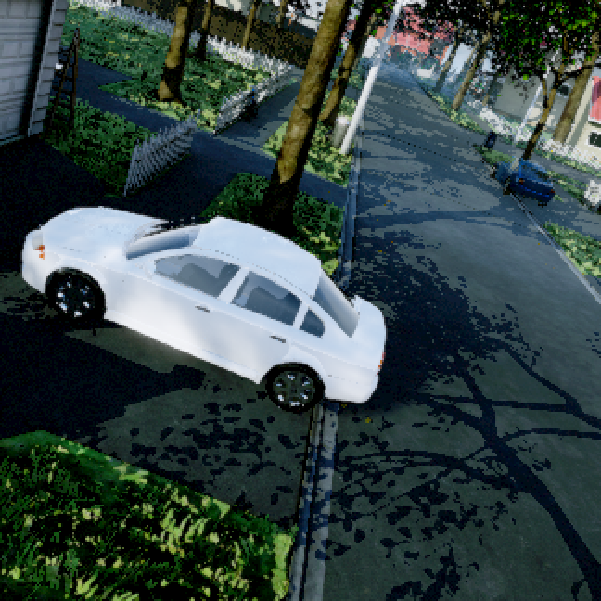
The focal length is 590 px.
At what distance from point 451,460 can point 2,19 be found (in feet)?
28.4

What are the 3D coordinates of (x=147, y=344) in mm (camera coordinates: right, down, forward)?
(-1826, 460, 7330)

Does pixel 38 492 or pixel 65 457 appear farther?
pixel 65 457

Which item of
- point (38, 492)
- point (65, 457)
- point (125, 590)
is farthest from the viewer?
point (65, 457)

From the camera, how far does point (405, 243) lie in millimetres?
14103

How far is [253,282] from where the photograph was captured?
8514 millimetres

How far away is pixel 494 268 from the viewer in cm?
1473

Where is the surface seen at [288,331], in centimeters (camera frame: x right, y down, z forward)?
(-13, 29, 688)

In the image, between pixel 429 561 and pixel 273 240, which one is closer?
pixel 429 561

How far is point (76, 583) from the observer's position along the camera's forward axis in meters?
4.74

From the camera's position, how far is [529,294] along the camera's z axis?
45.6ft

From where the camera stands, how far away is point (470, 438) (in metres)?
8.10

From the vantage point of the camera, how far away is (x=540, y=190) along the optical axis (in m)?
22.8

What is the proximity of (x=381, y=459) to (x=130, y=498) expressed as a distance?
292 centimetres

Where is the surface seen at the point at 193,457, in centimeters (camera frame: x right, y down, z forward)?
(-103, 146, 614)

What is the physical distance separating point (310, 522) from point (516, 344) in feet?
21.4

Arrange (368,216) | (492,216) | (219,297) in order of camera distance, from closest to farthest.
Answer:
(219,297) → (368,216) → (492,216)

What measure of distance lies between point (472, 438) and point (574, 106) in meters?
44.9

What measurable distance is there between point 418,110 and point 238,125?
26.7 metres

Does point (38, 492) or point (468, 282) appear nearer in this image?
point (38, 492)

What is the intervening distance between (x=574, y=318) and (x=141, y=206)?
967cm

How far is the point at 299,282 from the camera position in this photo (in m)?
7.02

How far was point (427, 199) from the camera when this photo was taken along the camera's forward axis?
1869 cm
